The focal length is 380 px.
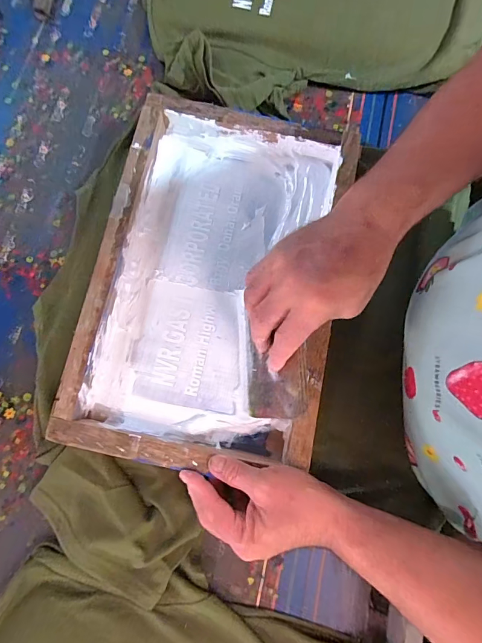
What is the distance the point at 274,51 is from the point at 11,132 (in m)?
0.40

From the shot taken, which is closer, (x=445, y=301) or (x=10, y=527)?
(x=445, y=301)

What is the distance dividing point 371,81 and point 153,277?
422 millimetres

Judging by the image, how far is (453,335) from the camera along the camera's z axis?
1.056ft

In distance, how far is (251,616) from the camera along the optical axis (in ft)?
1.32

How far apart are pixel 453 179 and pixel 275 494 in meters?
0.32

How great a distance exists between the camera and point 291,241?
0.33 m

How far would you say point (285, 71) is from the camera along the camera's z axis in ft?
1.79

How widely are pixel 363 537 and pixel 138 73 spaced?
65.5 cm

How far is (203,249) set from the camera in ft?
1.57

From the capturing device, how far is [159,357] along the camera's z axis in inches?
17.75

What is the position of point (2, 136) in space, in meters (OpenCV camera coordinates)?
(-0.338, -0.263, 0.534)

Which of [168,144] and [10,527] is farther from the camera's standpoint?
[168,144]

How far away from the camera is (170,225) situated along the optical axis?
1.586 ft

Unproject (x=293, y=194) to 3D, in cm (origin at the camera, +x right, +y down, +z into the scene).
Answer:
(6.8, -16.5, 48.9)

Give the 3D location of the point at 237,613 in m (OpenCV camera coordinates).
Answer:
(-0.004, 0.312, 0.402)

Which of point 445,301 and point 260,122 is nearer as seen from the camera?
point 445,301

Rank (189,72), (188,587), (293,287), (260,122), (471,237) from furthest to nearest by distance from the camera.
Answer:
(189,72)
(260,122)
(188,587)
(471,237)
(293,287)

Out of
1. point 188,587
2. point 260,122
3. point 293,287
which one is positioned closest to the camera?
point 293,287

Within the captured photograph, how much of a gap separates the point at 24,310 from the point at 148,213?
0.658 feet

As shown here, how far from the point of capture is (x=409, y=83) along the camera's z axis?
535mm

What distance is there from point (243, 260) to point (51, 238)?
26.1cm

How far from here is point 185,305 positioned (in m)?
0.46
